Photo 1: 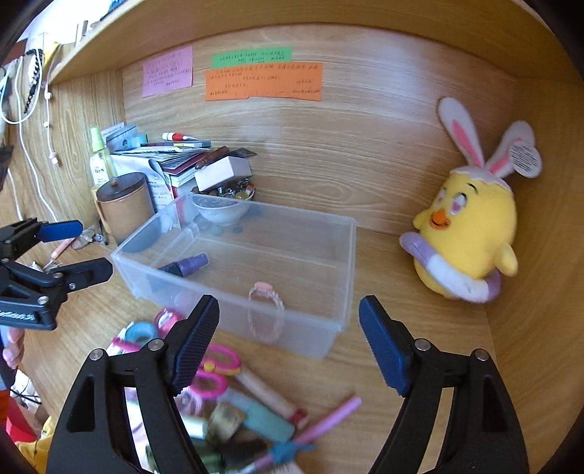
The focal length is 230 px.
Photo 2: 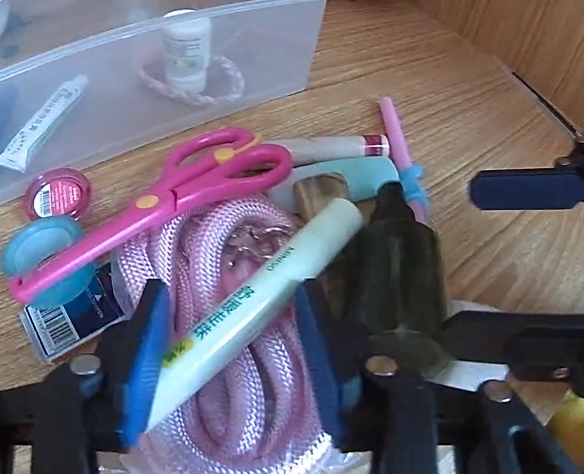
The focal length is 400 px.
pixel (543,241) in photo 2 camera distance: 21 cm.
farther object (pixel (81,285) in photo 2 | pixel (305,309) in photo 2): Pixel (81,285) in photo 2.
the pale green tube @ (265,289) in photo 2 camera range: 12 cm.
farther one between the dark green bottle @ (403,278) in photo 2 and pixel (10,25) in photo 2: Pixel (10,25) in photo 2.
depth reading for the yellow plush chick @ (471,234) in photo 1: 19 cm.
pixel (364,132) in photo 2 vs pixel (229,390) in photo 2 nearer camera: Pixel (229,390) in photo 2.
